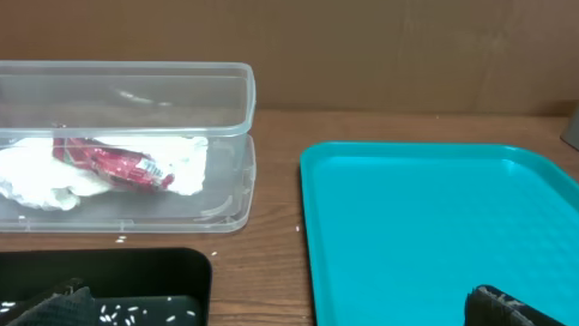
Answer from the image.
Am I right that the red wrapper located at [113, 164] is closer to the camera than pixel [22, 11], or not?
yes
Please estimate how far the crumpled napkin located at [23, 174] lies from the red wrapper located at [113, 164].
approximately 3.4 inches
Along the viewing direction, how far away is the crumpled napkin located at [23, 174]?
approximately 13.5 inches
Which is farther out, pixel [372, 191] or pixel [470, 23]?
pixel [470, 23]
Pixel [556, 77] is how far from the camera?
approximately 24.0 inches
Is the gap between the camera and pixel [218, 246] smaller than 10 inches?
no
